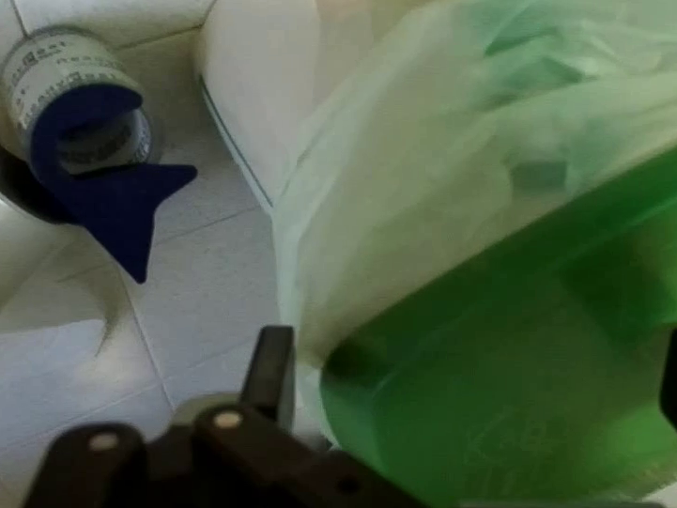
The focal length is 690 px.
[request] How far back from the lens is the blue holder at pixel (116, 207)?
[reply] About 26.7 cm from the camera.
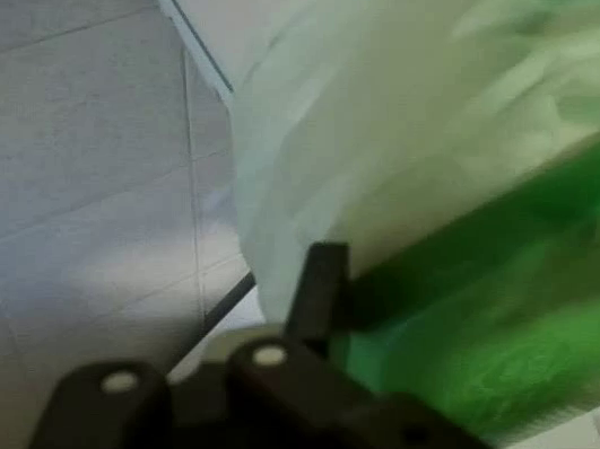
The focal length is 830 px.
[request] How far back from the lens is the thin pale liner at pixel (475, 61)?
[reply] About 15.5 cm from the camera.
